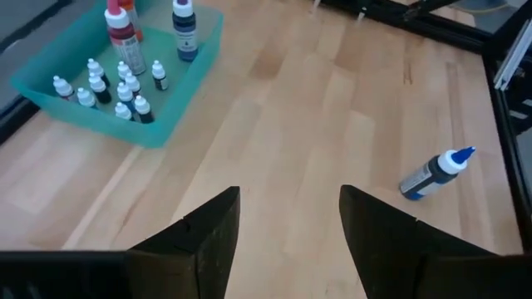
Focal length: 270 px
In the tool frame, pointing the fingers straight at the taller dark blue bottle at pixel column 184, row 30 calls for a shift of 0.141 m to the left and 0.092 m up.
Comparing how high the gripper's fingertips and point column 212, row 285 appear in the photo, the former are higher.
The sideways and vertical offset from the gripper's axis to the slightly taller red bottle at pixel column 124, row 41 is 0.216 m to the left and 0.073 m up.
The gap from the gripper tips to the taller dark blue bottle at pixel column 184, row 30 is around 0.396 m.
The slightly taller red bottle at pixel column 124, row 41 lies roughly 0.386 m from the fingertips.
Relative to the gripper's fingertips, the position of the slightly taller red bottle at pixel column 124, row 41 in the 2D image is higher.
